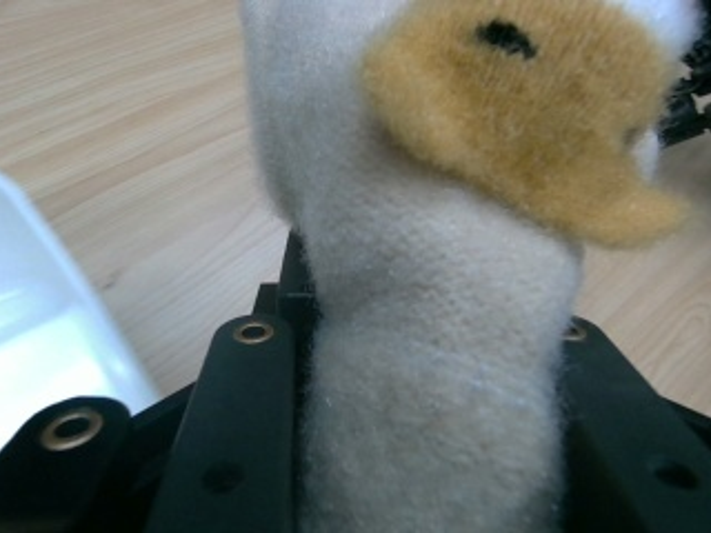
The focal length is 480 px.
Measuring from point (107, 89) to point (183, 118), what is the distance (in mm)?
57

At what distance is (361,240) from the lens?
0.066 m

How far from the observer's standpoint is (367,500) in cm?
6.3

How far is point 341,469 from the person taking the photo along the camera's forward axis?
6.5cm

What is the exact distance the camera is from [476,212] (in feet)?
0.205

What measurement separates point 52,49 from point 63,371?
0.776 ft

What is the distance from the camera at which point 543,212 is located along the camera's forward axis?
6.3 centimetres

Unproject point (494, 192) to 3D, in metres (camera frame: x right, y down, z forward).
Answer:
(0.018, -0.010, 0.063)

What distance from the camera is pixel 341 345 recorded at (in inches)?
2.75

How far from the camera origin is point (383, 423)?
6.3 centimetres

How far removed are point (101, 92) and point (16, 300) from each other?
0.157m

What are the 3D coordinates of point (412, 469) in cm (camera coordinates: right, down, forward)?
(0.7, 2.6, 6.1)

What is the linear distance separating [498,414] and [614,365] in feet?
0.085

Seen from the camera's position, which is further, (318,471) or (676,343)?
(676,343)

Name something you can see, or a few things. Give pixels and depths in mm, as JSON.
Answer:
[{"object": "plush toy", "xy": [432, 367], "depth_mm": 62}]

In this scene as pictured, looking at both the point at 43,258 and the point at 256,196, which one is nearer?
the point at 43,258

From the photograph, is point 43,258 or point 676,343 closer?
point 43,258

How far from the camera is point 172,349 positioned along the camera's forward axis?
0.253 metres
